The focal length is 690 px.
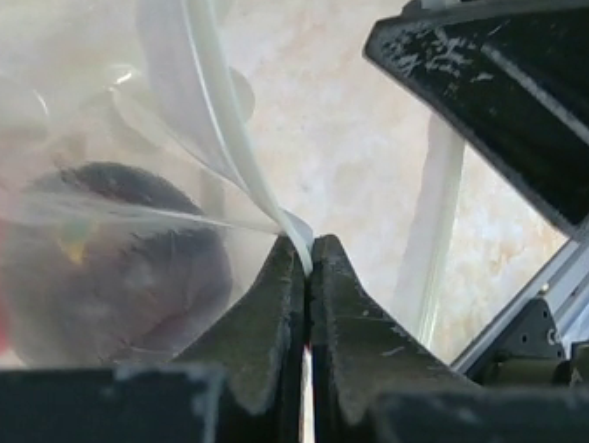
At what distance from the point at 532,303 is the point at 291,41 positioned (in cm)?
32.3

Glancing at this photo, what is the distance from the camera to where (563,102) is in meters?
0.167

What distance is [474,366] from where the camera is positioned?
54.5 centimetres

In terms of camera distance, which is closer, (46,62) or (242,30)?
(46,62)

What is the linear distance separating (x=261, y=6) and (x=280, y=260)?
340 mm

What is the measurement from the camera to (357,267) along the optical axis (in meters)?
0.476

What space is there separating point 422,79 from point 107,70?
213 mm

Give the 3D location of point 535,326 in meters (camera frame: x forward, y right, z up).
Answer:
(0.600, 0.211, -0.091)

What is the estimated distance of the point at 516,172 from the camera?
0.592 ft

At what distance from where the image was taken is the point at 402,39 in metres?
0.180

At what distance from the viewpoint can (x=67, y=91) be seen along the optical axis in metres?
0.338

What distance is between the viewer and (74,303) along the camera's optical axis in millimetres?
326

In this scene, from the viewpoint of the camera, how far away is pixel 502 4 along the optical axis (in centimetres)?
16.2

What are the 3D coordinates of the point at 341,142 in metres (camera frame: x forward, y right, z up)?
(0.474, 0.033, 0.055)

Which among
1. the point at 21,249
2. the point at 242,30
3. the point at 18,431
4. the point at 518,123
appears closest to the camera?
the point at 18,431

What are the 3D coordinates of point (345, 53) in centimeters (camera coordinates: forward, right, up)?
(48.3, 3.6, 12.1)

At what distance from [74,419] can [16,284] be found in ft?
0.996

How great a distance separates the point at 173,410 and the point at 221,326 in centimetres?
6.2

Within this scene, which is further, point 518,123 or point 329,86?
point 329,86

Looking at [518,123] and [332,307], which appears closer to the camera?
[332,307]

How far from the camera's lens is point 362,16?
0.497 meters

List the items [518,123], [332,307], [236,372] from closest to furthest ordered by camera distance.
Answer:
1. [236,372]
2. [332,307]
3. [518,123]

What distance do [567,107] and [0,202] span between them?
0.822 ft
